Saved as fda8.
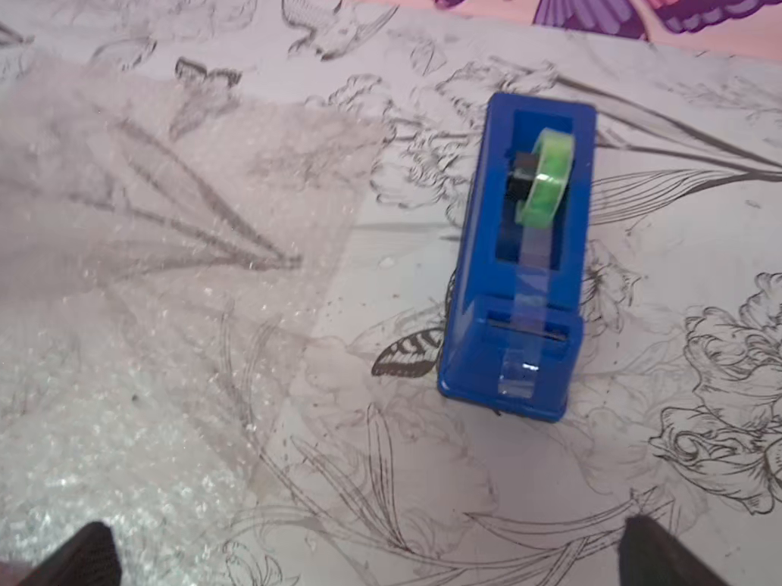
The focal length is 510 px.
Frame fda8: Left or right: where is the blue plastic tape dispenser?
right
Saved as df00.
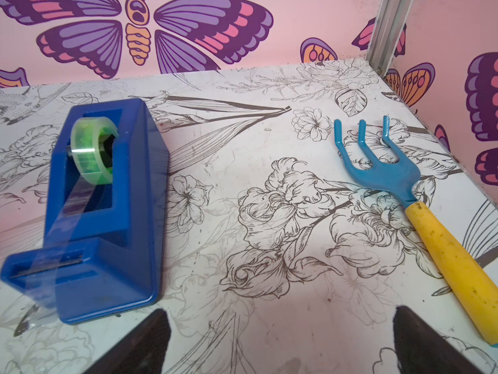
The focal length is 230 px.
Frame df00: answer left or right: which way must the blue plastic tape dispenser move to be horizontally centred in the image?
right
